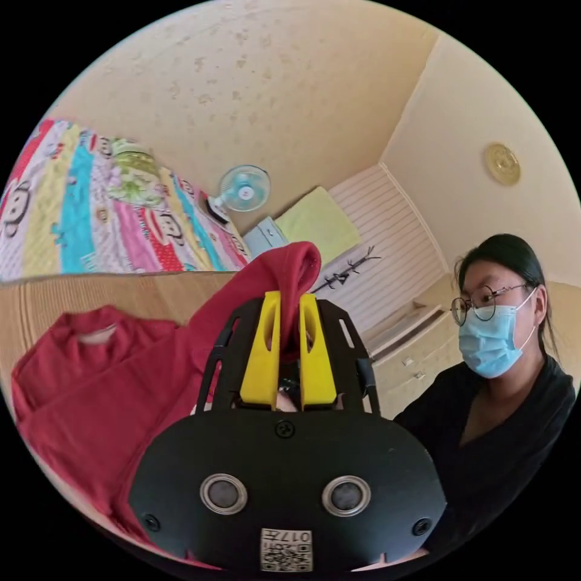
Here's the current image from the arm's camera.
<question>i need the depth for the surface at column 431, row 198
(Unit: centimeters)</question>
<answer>159.4 centimeters.</answer>
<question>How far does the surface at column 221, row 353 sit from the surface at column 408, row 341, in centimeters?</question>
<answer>201.4 centimeters.</answer>
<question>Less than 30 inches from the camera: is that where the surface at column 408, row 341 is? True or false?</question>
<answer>False.</answer>
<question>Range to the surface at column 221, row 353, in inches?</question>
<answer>3.1 inches.</answer>
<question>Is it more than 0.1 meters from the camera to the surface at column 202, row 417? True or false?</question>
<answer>False.</answer>
